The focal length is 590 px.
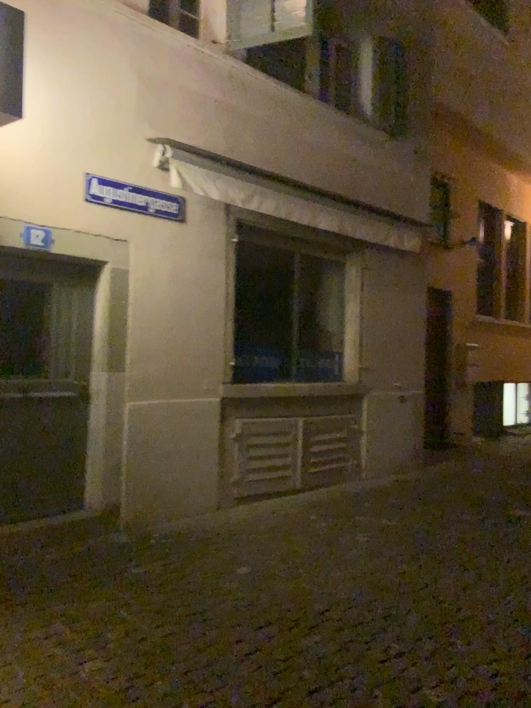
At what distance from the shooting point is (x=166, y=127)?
4.97m

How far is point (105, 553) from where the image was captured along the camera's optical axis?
160 inches

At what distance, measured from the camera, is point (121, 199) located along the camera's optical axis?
15.2 ft

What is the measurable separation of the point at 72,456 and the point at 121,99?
9.22 ft

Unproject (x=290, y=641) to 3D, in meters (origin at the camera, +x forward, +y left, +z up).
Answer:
(3.07, -0.13, -1.53)

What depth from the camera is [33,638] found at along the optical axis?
2.97 m

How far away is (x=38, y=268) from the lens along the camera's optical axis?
4359 millimetres

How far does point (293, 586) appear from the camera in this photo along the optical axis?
373cm

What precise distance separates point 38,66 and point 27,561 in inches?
132

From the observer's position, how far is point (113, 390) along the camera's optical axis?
15.4ft

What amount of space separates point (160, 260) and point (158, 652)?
3.01m

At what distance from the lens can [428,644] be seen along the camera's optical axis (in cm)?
311

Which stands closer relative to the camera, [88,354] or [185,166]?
[88,354]

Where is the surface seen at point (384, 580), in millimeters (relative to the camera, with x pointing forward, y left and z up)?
(3896, -790, -1542)

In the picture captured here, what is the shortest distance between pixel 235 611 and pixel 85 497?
1.72 meters

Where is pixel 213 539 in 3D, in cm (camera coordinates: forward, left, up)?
(444, 39, -145)

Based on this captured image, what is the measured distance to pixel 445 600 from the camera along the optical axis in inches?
144

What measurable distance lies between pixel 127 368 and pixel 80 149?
1.69m

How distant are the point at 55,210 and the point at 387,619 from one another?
349cm
